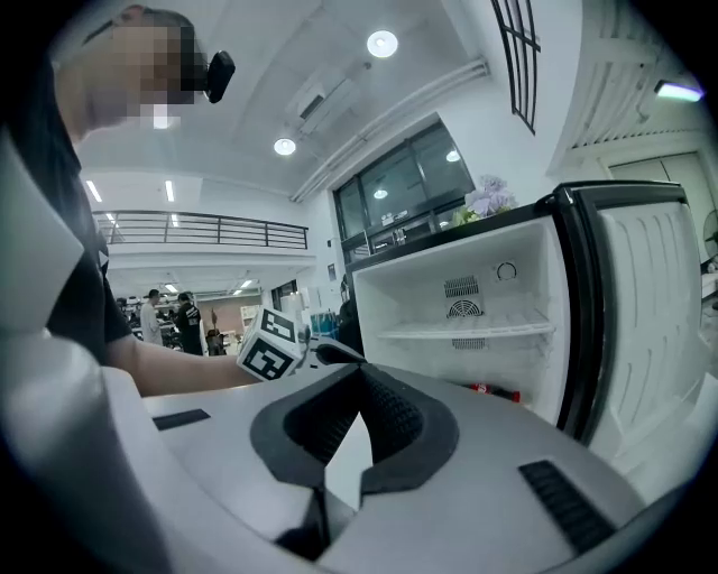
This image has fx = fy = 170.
<question>Is the camera more than 5 m away from the spot at (471, 178)?</question>
<answer>Nope.</answer>
<question>depth check: the spot at (297, 360) vs the spot at (224, 190), which is farther</question>
<answer>spot at (224, 190)</answer>
<question>In this image, which is closer: the spot at (221, 191) or the spot at (244, 379)?</question>
<answer>spot at (244, 379)</answer>
<question>Is the spot at (493, 387) at a shallower depth than the spot at (257, 261)?</question>
<answer>Yep.</answer>
<question>how far apart the spot at (471, 178) and the spot at (297, 360)
Give it in metres.</question>
<answer>3.37</answer>
